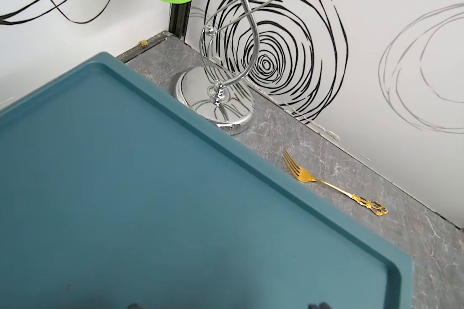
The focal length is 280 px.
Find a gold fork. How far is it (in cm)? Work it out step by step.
Location: (381, 210)
Edge pixels: (284, 161), (381, 215)
Span in the image = √((381 - 284)² + (215 - 161)²) = 111 px
True span ≈ 18.2 cm
Distance from the camera = focal length · true span / span in the image = 280 · 18.2 / 111 = 45.9 cm
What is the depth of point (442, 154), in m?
0.51
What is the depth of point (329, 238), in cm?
14.3
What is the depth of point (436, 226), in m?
0.49
